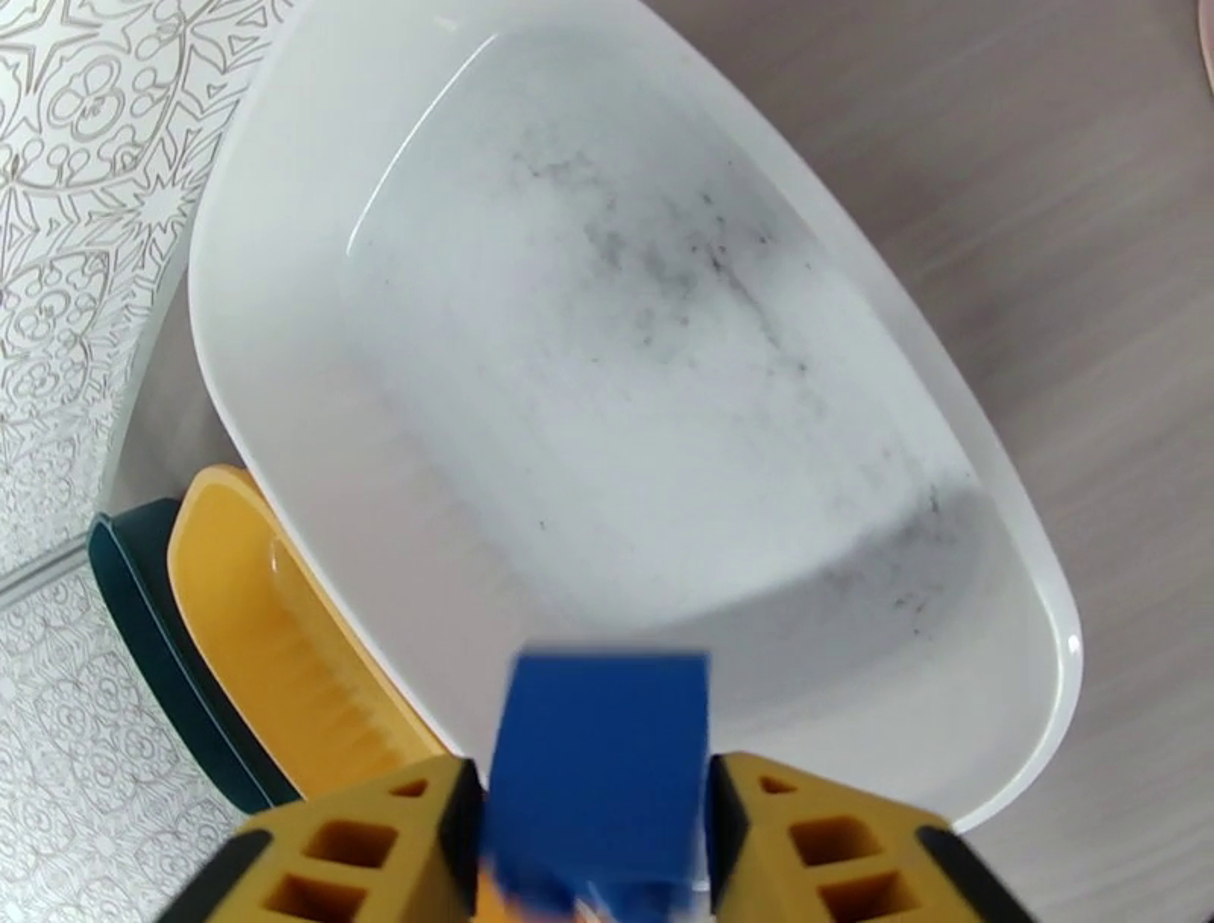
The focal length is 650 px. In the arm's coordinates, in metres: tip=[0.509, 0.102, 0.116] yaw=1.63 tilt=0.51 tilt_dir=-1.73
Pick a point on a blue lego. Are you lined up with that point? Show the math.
Blue lego: at (600, 758)
Where the gripper would land: (615, 785)
Offset right in the picture ≈ -0.001 m
Offset up in the picture ≈ 0.009 m
Picture right, in the arm's axes = (cos(yaw), sin(yaw)) = (cos(1.63), sin(1.63)) = (-0.059, 0.998)
Picture up, in the arm's axes = (-sin(yaw), cos(yaw)) = (-0.998, -0.059)
Move = offset right × picture right + offset up × picture up = -0.001 × (-0.059, 0.998) + 0.009 × (-0.998, -0.059) = (-0.009, -0.002) m
Goal = tip + move = (0.509, 0.102) + (-0.009, -0.002) = (0.500, 0.100) m
Distance to move = √((-0.009)² + (-0.002)²) = 0.009 m
Lined up (within 0.02 m)? 0.009 < 0.02, so yes
